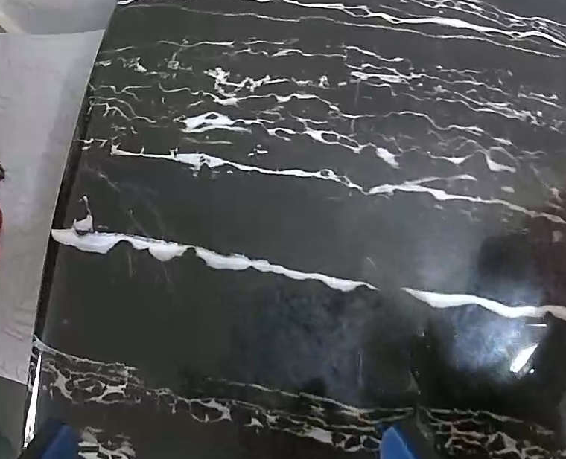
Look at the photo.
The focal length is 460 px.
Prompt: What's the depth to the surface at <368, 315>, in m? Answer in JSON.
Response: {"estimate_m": 0.179}

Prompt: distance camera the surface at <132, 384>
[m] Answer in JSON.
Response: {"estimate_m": 0.178}

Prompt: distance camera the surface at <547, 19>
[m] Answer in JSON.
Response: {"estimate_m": 0.205}

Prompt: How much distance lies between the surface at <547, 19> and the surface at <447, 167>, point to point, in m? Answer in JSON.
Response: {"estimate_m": 0.121}

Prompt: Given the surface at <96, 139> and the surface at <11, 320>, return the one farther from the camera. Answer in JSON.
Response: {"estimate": "surface at <11, 320>"}

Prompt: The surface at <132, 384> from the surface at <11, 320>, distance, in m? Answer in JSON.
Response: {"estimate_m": 0.407}

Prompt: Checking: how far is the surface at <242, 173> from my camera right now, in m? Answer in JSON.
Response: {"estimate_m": 0.194}

